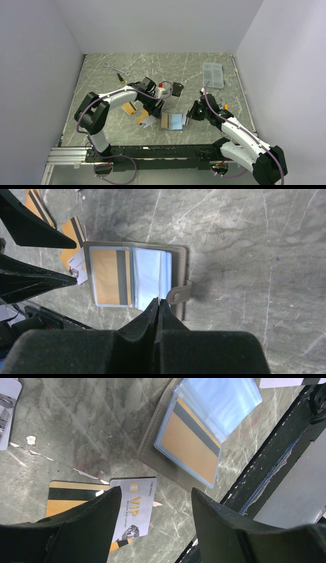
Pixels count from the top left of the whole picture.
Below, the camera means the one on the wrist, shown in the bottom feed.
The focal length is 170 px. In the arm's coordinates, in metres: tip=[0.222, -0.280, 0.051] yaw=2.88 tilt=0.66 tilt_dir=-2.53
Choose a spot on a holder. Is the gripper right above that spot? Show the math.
Holder: at (152, 448)
Going straight down, the gripper lands at: (139, 473)
Gap right in the picture ~ 0.000 m
Gap up in the picture ~ 0.038 m
Picture right, in the arm's axes = (cos(yaw), sin(yaw)) = (cos(2.88), sin(2.88)) = (-0.966, 0.259)
Picture up, in the arm's axes = (-sin(yaw), cos(yaw)) = (-0.259, -0.966)
Move = gap right * picture right + gap up * picture up = 0.000 * (-0.966, 0.259) + 0.038 * (-0.259, -0.966) = (-0.010, -0.037) m
Target = tip + move = (0.222, -0.280) + (-0.010, -0.037) = (0.212, -0.317) m
Length of the move = sqrt((-0.010)**2 + (-0.037)**2) = 0.038 m
Lined up (within 0.02 m)? 0.038 >= 0.02, so no
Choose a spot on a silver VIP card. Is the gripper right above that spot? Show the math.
Silver VIP card: at (136, 509)
Going straight down, the gripper lands at: (139, 473)
Gap right in the picture ~ -0.005 m
Gap up in the picture ~ -0.046 m
Picture right, in the arm's axes = (cos(yaw), sin(yaw)) = (cos(2.88), sin(2.88)) = (-0.966, 0.259)
Picture up, in the arm's axes = (-sin(yaw), cos(yaw)) = (-0.259, -0.966)
Move = gap right * picture right + gap up * picture up = -0.005 * (-0.966, 0.259) + (-0.046) * (-0.259, -0.966) = (0.017, 0.043) m
Target = tip + move = (0.222, -0.280) + (0.017, 0.043) = (0.239, -0.237) m
Length of the move = sqrt(0.017**2 + 0.043**2) = 0.046 m
Lined up (within 0.02 m)? 0.046 >= 0.02, so no
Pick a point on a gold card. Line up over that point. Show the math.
Gold card: at (73, 495)
Going straight down, the gripper lands at: (139, 473)
Gap right in the picture ~ -0.069 m
Gap up in the picture ~ -0.010 m
Picture right, in the arm's axes = (cos(yaw), sin(yaw)) = (cos(2.88), sin(2.88)) = (-0.966, 0.259)
Picture up, in the arm's axes = (-sin(yaw), cos(yaw)) = (-0.259, -0.966)
Move = gap right * picture right + gap up * picture up = -0.069 * (-0.966, 0.259) + (-0.010) * (-0.259, -0.966) = (0.069, -0.008) m
Target = tip + move = (0.222, -0.280) + (0.069, -0.008) = (0.291, -0.288) m
Length of the move = sqrt(0.069**2 + (-0.008)**2) = 0.069 m
Lined up to begin with (within 0.02 m)? 0.069 >= 0.02, so no
